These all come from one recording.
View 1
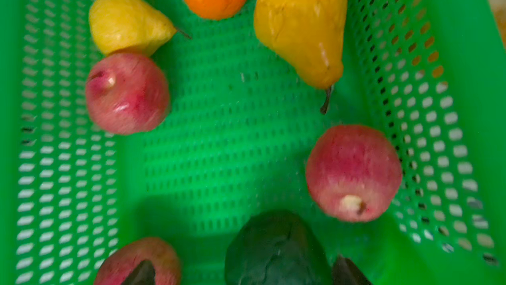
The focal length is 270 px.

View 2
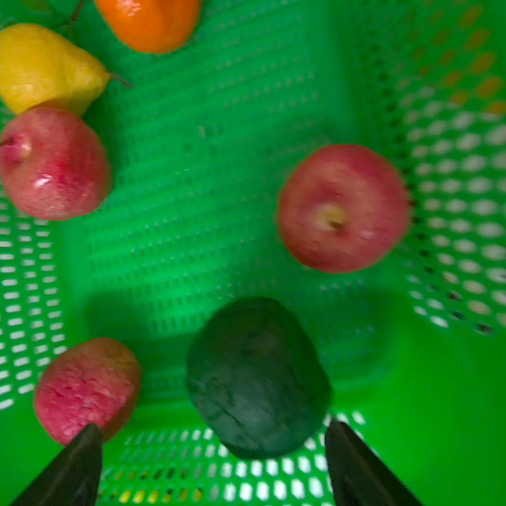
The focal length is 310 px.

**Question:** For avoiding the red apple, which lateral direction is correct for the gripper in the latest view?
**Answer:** Left

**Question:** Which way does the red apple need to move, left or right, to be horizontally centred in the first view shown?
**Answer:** Right

